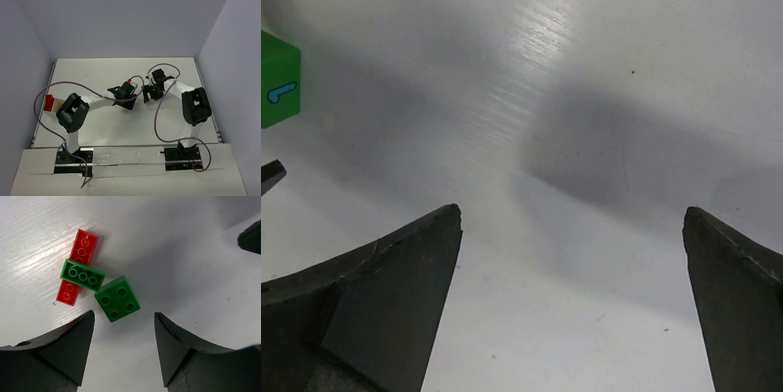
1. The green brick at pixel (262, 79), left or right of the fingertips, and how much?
0.119 m left
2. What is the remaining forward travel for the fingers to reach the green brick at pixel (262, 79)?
About 0.046 m
